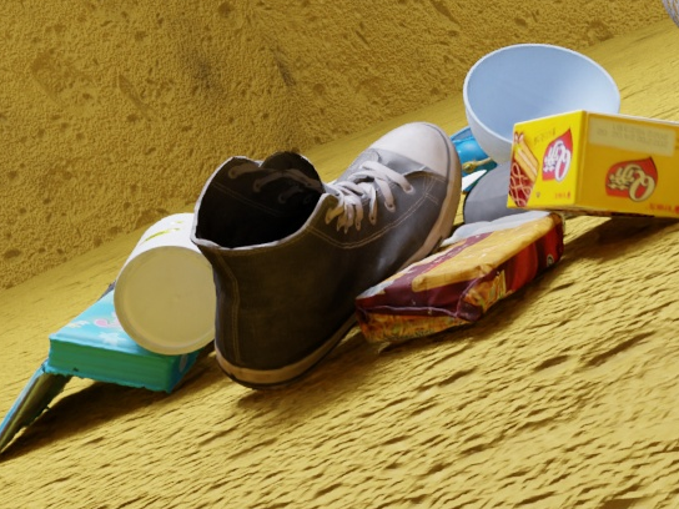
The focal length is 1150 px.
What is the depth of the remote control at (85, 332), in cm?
97.5
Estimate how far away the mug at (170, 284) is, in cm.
83.9
